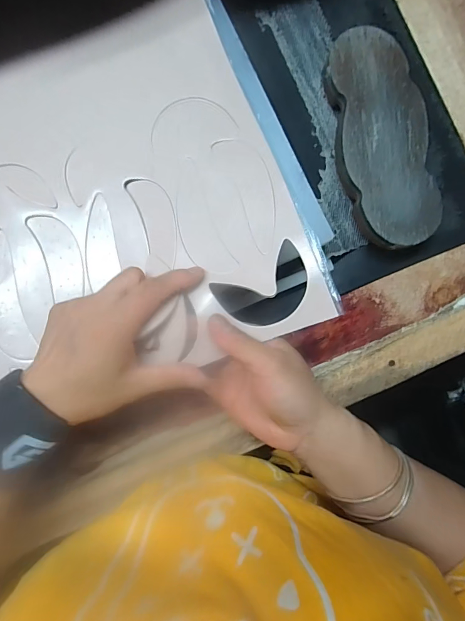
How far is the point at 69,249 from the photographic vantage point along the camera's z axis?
275 millimetres

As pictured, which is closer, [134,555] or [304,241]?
[134,555]

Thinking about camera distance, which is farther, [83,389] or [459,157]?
[459,157]

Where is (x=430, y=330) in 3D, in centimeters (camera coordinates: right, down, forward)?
(18.0, 1.8, 32.4)

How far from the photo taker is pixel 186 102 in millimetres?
285

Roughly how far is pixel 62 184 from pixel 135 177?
57mm

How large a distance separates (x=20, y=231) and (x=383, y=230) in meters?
0.29

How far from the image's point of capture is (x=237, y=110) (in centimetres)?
28.1

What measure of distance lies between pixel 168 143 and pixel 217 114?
46 millimetres

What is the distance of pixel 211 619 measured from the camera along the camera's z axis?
0.16m

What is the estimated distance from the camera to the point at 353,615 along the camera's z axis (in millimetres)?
158

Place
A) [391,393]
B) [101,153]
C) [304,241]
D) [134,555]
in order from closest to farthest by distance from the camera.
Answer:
1. [134,555]
2. [304,241]
3. [101,153]
4. [391,393]

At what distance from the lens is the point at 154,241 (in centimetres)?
27.1

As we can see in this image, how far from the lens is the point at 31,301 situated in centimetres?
27.3

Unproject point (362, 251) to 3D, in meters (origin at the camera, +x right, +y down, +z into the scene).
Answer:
(0.120, -0.054, 0.330)

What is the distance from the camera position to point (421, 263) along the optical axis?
0.34 m

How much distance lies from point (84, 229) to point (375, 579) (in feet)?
0.94

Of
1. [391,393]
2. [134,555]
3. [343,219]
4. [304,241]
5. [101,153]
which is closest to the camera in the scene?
[134,555]

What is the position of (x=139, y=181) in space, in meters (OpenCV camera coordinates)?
(-0.073, -0.101, 0.280)

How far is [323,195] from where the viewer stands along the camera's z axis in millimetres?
326

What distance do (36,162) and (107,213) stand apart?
70 millimetres

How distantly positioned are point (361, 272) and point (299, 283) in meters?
0.11
